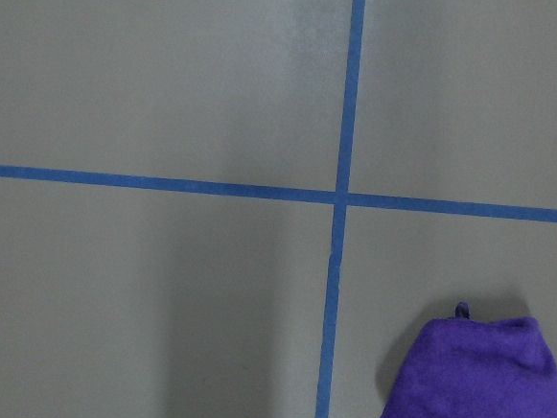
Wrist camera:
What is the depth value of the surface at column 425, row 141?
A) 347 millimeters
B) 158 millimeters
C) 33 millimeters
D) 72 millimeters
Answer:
A
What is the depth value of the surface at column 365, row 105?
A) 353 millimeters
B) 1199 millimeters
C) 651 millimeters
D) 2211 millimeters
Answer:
A
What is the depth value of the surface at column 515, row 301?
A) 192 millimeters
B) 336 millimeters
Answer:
B
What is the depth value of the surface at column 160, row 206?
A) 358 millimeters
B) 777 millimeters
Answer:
A
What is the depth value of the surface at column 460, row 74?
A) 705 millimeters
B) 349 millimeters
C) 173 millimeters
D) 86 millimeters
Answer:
B
